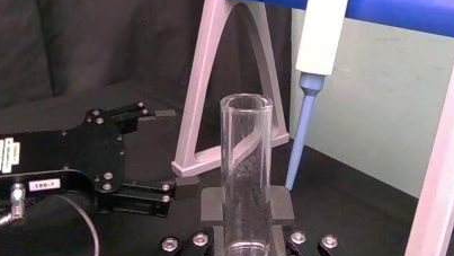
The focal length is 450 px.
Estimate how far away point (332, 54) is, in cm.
34.2
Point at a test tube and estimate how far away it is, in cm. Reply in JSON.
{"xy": [248, 121], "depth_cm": 13.9}
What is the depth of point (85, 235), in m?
0.416
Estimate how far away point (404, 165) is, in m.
0.832
